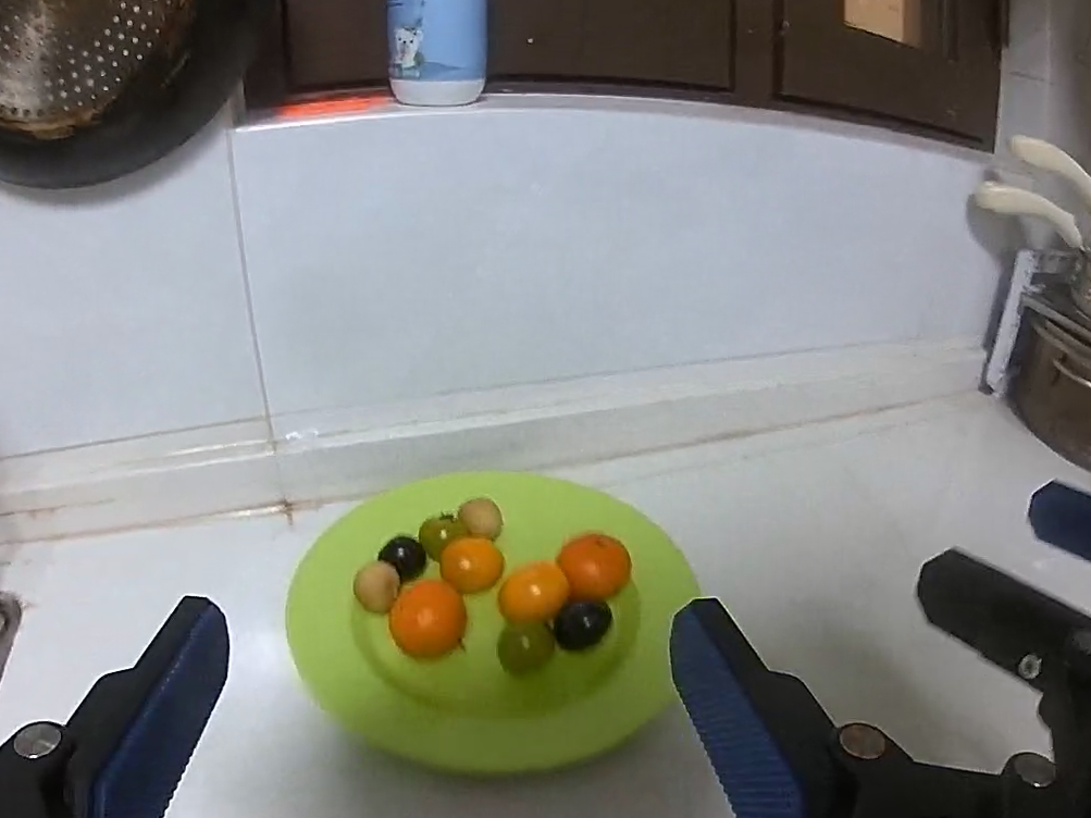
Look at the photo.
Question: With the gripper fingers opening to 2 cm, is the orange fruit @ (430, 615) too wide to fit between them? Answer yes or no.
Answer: yes

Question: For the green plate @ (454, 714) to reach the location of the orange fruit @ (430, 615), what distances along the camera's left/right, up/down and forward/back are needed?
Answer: 1.1 cm left, 4.3 cm up, 1.9 cm forward

